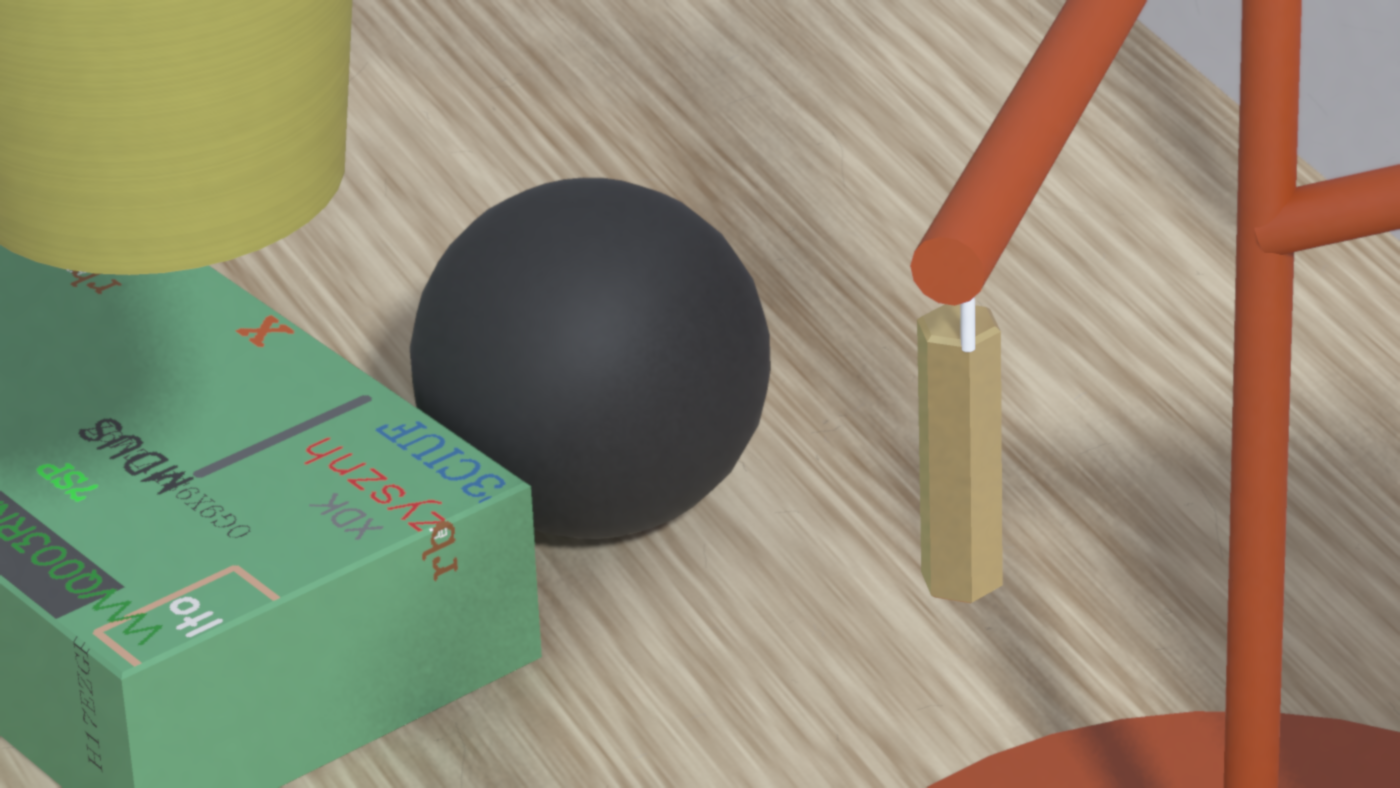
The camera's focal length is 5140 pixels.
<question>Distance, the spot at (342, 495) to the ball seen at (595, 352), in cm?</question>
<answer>Roughly 5 cm.</answer>
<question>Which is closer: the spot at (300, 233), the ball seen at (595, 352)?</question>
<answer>The ball seen at (595, 352).</answer>
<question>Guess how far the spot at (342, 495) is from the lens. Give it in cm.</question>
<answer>Roughly 91 cm.</answer>
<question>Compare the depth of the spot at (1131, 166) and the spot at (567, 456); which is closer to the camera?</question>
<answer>The spot at (567, 456).</answer>
